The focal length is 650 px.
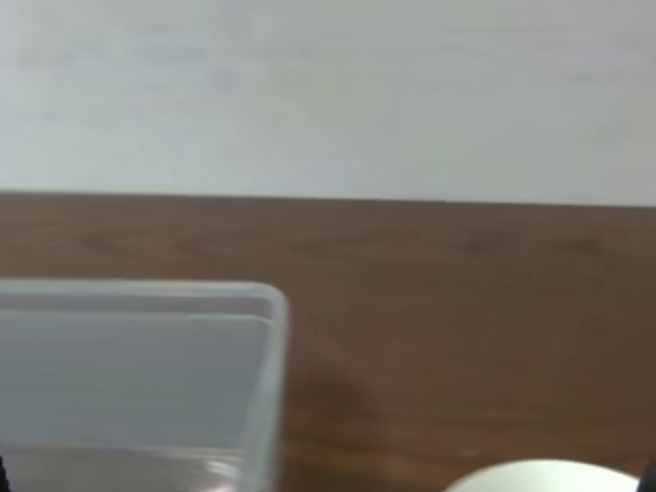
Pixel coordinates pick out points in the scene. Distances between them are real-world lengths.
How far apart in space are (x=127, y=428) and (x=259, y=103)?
13.15 inches

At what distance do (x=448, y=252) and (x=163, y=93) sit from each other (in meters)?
0.292

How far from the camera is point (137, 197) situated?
646 mm

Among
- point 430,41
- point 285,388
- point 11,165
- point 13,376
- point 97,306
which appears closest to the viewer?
point 97,306

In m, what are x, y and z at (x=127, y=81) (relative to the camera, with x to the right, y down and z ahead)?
(-0.183, -0.150, 0.593)

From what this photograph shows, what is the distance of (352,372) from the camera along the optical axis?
1.308ft

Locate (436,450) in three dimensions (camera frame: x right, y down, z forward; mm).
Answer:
(56, 107, 338)

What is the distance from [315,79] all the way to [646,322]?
0.321 m

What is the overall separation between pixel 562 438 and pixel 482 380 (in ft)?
0.193

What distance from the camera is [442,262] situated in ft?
1.681

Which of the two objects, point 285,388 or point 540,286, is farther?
point 540,286

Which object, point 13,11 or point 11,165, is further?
point 11,165

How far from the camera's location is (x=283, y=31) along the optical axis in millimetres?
548

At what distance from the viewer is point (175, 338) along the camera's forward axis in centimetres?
29.7

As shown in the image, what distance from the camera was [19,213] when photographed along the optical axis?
634 millimetres

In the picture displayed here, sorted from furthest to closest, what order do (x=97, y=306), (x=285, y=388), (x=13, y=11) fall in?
(x=13, y=11)
(x=285, y=388)
(x=97, y=306)

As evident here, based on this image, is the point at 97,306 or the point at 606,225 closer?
the point at 97,306

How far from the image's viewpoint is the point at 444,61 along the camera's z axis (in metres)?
0.539

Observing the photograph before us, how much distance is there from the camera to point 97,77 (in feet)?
1.956

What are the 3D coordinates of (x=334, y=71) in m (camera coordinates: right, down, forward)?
(0.005, -0.147, 0.557)

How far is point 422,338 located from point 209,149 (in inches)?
11.61

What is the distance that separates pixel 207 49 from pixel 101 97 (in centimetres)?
11.8

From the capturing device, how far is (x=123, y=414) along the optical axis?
32.9 cm
